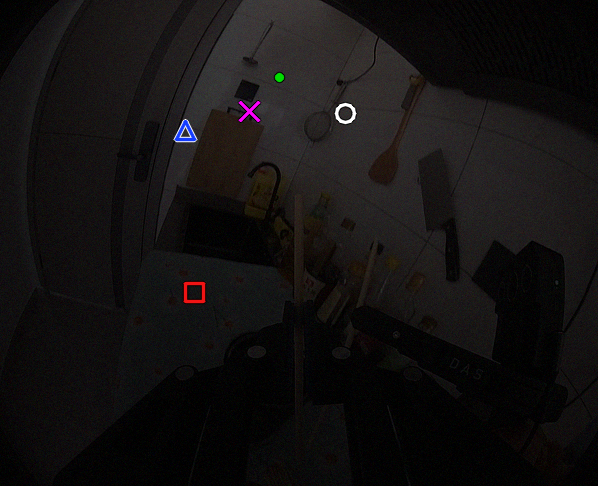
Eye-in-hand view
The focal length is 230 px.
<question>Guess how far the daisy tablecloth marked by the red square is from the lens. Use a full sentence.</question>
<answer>The estimated depth of the daisy tablecloth marked by the red square from the camera is 48.8cm.</answer>
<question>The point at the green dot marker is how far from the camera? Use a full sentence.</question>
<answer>In camera coordinates, the point at the green dot marker has a depth of 80.8cm.</answer>
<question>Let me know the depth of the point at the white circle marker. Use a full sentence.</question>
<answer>The distance between the camera and the point at the white circle marker comes out to 79.7cm.</answer>
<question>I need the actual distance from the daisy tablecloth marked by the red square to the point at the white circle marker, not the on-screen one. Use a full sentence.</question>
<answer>The point at the white circle marker lies at a distance from the daisy tablecloth marked by the red square of about 82.9cm.</answer>
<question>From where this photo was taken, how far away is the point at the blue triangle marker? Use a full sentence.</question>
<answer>The estimated depth of the point at the blue triangle marker from the camera is 81.0cm.</answer>
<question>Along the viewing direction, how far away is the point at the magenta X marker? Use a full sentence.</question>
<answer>In this image, the depth of the point at the magenta X marker is roughly 85.9cm.</answer>
